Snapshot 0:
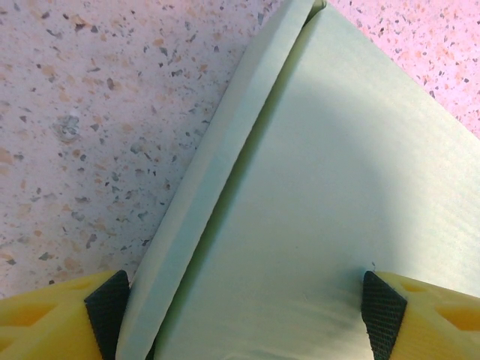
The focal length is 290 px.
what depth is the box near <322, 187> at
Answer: About 3.2 in from the camera.
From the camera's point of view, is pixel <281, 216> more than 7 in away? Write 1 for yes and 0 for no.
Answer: 0
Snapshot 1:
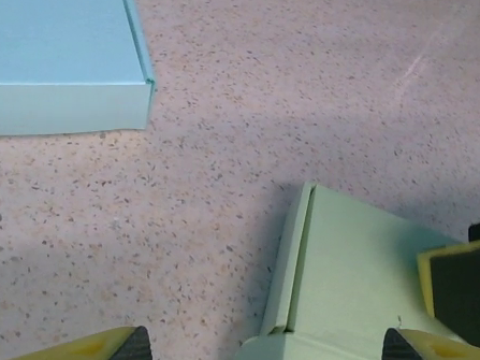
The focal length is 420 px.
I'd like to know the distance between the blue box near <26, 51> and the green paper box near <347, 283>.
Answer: ~9.3 in
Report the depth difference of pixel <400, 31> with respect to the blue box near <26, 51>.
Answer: My estimate is 9.9 in.
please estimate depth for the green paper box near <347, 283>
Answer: Depth: 9.3 in.
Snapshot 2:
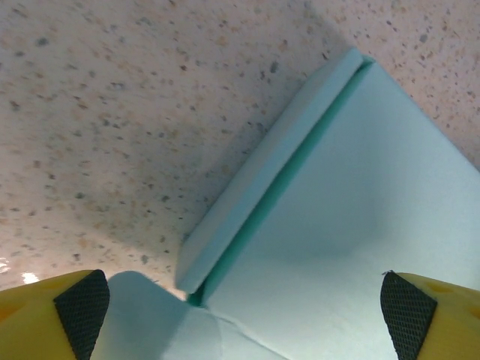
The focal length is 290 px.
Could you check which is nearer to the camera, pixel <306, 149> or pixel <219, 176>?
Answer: Pixel <306, 149> sits closer.
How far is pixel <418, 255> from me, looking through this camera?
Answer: It's roughly 4.5 in from the lens.
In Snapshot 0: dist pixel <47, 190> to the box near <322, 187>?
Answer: My estimate is 3.3 in.
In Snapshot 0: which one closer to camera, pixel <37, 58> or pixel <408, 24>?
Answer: Should be pixel <37, 58>.
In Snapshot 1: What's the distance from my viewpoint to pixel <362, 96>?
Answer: Roughly 16.3 in from the viewpoint.
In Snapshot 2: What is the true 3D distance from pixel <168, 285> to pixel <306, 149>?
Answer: Somewhere around 3.4 in.
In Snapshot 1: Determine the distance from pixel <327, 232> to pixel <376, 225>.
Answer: My estimate is 1.5 in.
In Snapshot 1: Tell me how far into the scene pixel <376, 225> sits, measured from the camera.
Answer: About 10.6 in from the camera.
